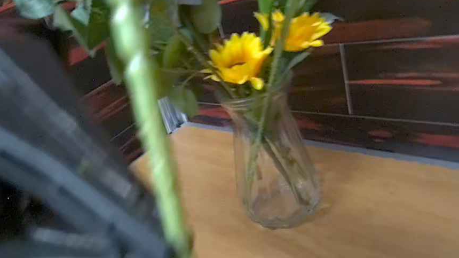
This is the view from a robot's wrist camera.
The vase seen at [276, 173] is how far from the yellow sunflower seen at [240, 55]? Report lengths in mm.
141 millimeters.
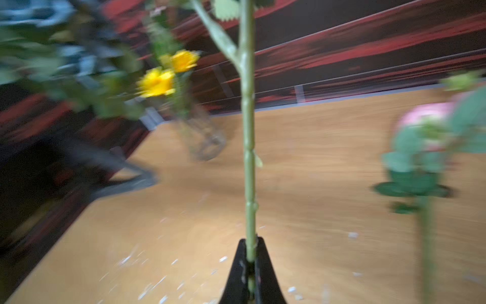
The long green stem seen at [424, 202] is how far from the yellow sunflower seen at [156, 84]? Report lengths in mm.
483 millimeters.
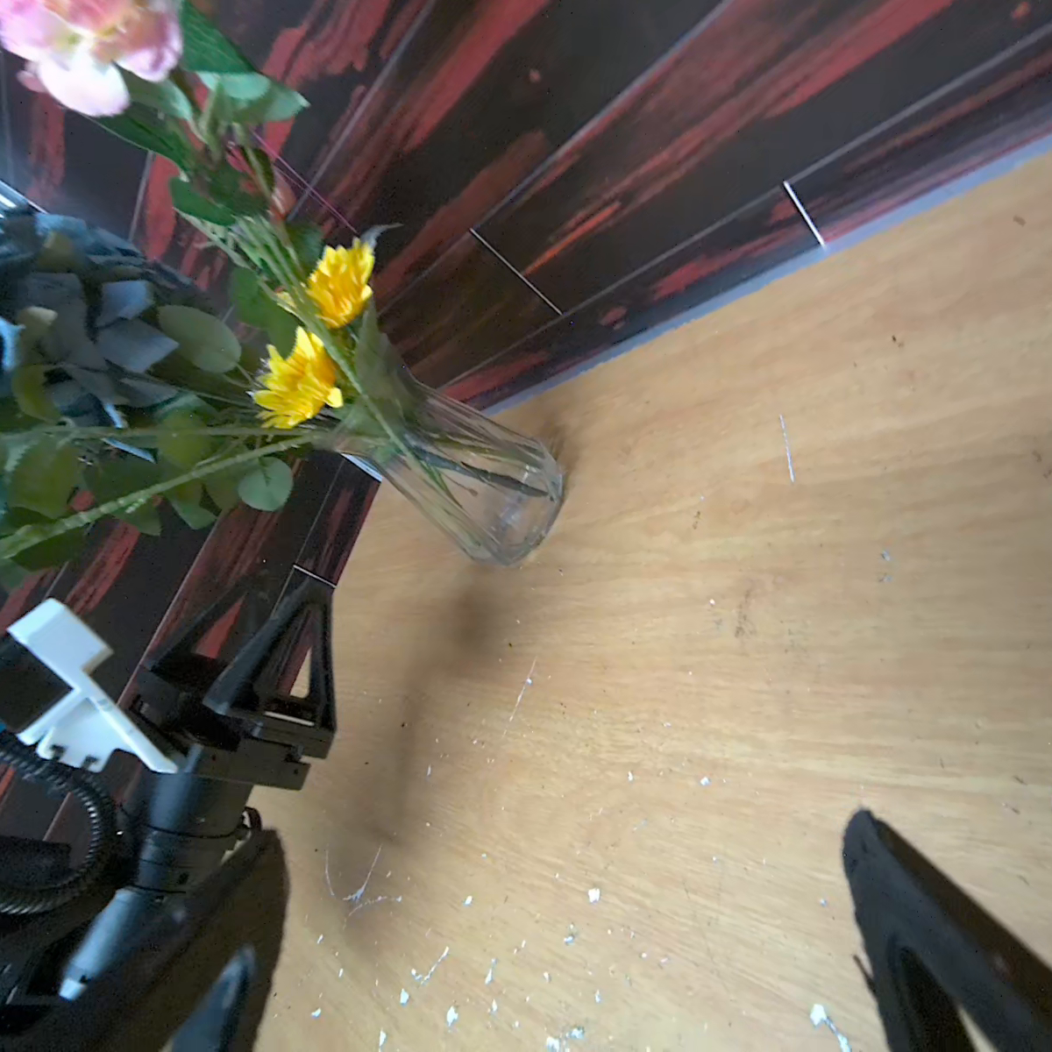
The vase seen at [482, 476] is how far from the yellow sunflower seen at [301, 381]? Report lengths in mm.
141 millimeters.
